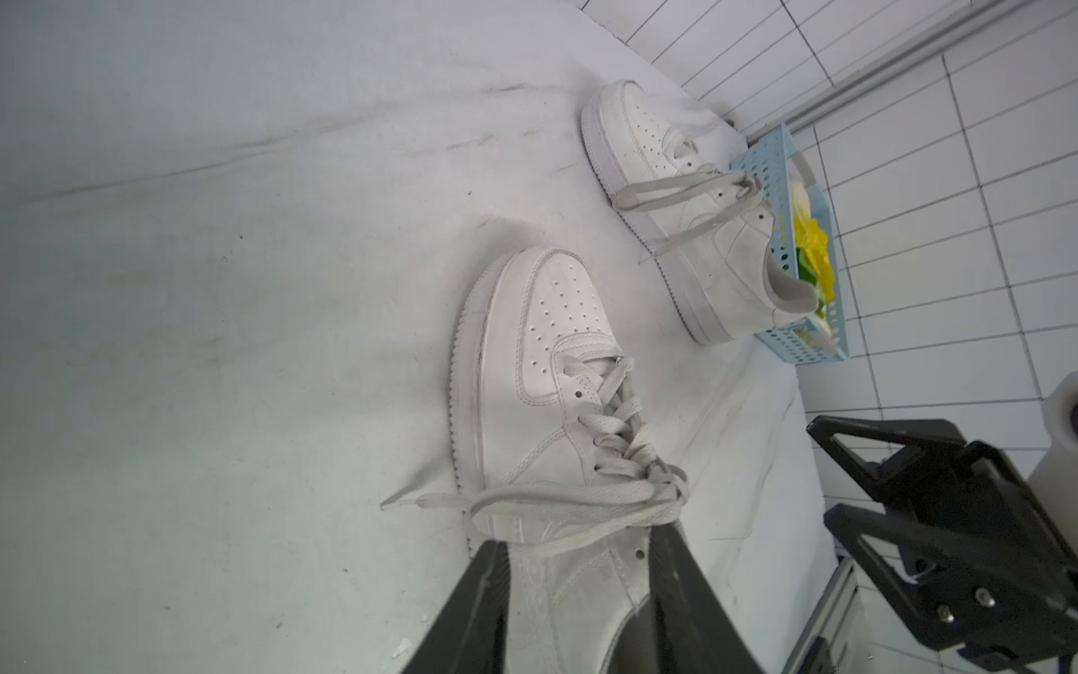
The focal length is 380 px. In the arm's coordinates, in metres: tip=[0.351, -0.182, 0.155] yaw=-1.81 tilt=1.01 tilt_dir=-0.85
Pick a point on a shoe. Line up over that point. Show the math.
Shoe: pixel (705, 221)
Where the gripper would land: (380, 507)
Error right in the image ≈ 0.227 m
Error up in the image ≈ 0.215 m
Image right, in the arm's axes = (cos(yaw), sin(yaw)) = (cos(-1.81), sin(-1.81)) = (-0.237, -0.972)
Image up, in the arm's axes = (-sin(yaw), cos(yaw)) = (0.972, -0.237)
Move = error right · image right + error up · image up = 0.227 · (-0.237, -0.972) + 0.215 · (0.972, -0.237) = (0.155, -0.272) m
Target = tip + move = (0.351, -0.182) + (0.155, -0.272) = (0.506, -0.454) m
Distance to move = √(0.155² + (-0.272)²) = 0.313 m
Lined up already (within 0.02 m)? 0.313 ≥ 0.02, so no
